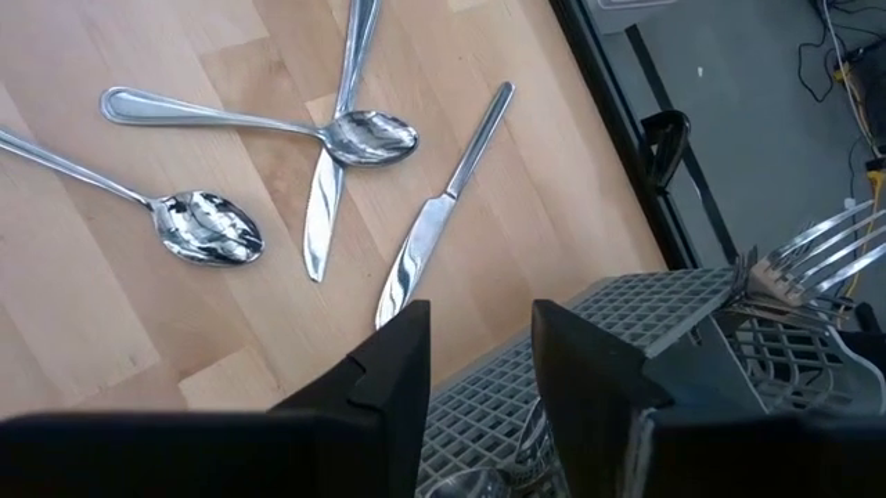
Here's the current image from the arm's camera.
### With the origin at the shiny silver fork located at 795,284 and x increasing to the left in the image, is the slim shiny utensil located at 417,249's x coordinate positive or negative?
positive

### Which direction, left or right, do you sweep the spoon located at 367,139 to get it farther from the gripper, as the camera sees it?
left

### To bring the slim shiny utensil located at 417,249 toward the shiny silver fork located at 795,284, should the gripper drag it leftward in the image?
no

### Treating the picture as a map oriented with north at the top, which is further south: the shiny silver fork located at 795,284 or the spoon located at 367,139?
the shiny silver fork

